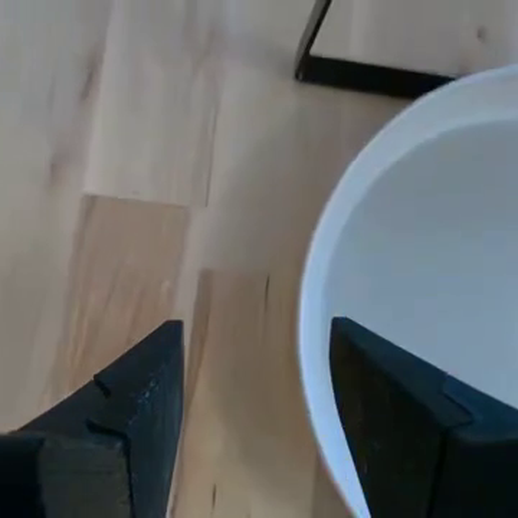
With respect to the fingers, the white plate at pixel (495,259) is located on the right.
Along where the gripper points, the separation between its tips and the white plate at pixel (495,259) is 66 mm.
